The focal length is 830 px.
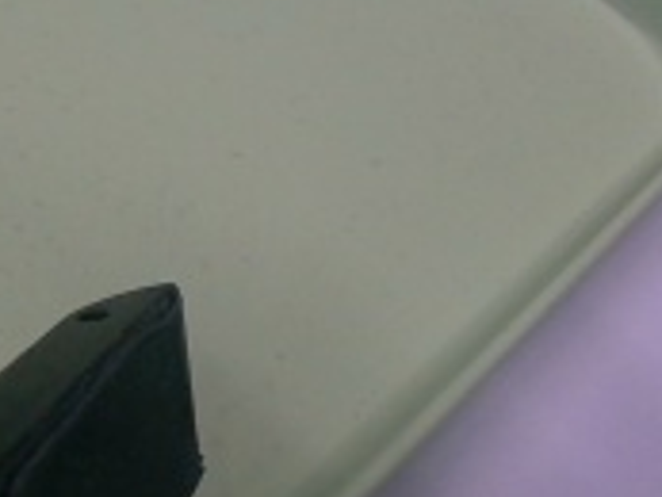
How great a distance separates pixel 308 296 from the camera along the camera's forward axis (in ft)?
0.448

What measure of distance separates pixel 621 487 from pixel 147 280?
0.270 ft

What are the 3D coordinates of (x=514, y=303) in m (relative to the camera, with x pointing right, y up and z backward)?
(0.032, -0.010, -0.142)

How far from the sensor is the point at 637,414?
0.456ft

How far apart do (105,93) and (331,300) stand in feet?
0.175

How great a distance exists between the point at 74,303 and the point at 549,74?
111 millimetres

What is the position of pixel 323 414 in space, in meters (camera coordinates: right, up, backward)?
(-0.001, -0.025, -0.126)

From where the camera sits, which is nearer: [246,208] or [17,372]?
[17,372]

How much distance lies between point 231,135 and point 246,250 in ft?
0.079

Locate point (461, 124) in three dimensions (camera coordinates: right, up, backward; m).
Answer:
(0.026, 0.025, -0.166)

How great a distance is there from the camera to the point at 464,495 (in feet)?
0.407

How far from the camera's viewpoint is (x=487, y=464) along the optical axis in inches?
5.03

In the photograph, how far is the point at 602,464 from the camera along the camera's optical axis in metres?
0.132

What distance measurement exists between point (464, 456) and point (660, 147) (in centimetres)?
8.9

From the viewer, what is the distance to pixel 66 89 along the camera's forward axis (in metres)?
0.149

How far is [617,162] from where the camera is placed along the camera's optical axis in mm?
171

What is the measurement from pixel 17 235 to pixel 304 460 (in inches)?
2.13

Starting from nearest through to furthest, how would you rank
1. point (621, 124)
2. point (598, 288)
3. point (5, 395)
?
point (5, 395) → point (598, 288) → point (621, 124)

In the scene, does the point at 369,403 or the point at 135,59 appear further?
the point at 135,59

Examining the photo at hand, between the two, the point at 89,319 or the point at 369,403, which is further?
the point at 369,403

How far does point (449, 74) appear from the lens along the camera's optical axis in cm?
17.4

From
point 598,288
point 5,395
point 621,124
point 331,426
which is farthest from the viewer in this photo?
point 621,124

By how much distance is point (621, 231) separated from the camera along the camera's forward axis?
0.471ft
